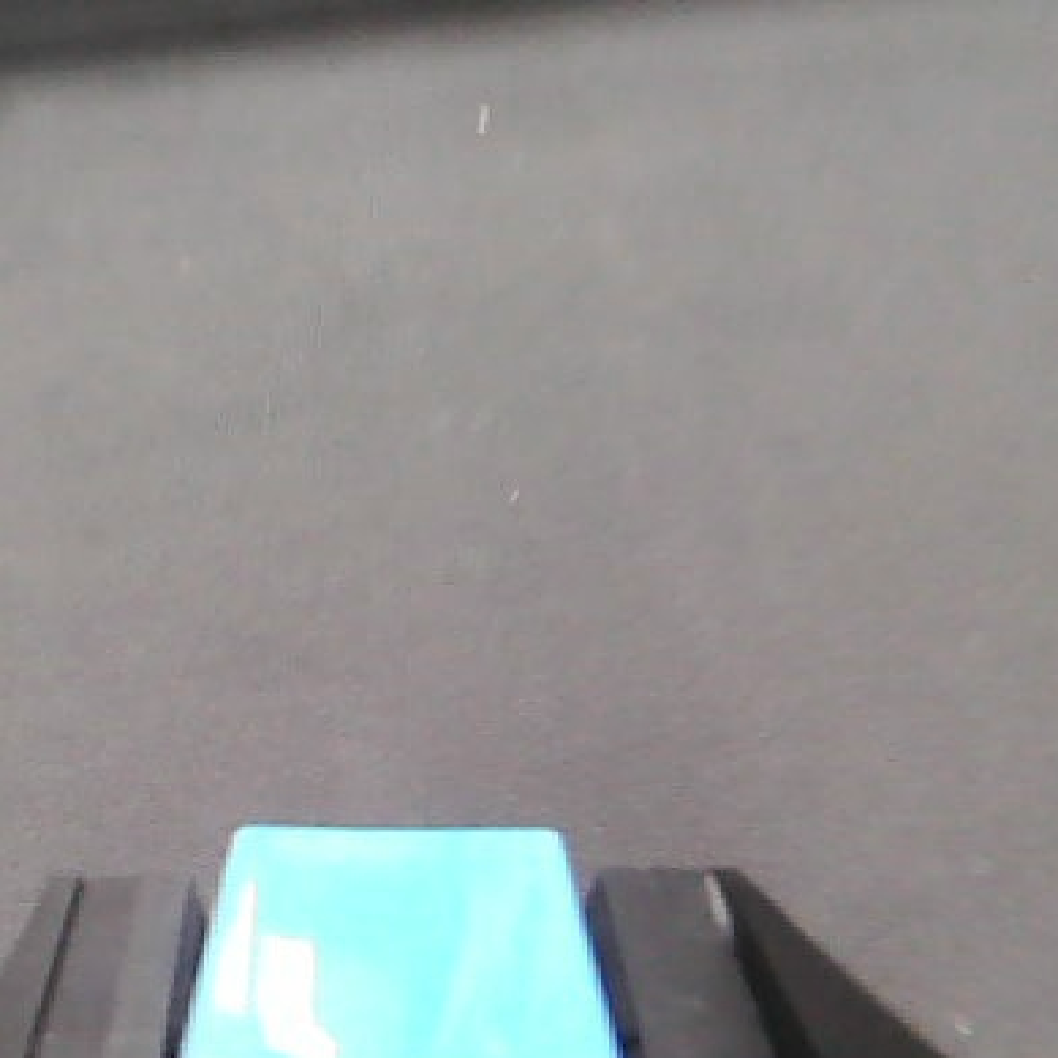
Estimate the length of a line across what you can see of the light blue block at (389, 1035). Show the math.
Real span ≈ 3.0 cm
Edge pixels: (186, 1034), (613, 1037)
Apparent span = √((613 - 186)² + (1037 - 1034)²) = 427 px
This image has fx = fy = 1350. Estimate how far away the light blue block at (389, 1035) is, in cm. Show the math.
Distance = focal length × real span / apparent span = 1350 × 3.0 / 427 = 9.5 cm
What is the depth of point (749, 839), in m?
0.38
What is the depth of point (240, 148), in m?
0.68
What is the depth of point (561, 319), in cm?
54.9
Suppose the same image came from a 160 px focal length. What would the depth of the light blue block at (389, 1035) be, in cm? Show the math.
Distance = focal length × real span / apparent span = 160 × 3.0 / 427 = 1.1 cm
